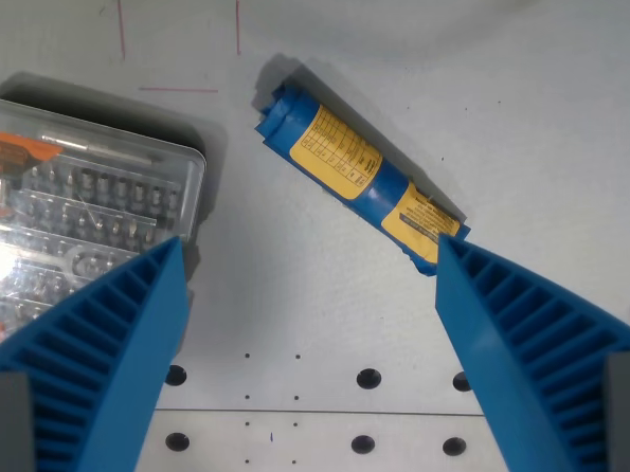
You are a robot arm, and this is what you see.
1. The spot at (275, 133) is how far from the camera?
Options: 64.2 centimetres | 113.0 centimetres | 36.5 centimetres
36.5 centimetres
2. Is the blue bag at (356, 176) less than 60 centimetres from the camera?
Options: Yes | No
Yes
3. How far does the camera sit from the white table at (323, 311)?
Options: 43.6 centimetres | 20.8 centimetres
43.6 centimetres
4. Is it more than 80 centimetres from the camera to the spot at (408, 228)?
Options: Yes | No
No
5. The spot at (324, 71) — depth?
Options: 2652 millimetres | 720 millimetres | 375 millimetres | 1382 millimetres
375 millimetres
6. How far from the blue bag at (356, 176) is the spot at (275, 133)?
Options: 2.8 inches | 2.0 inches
2.0 inches
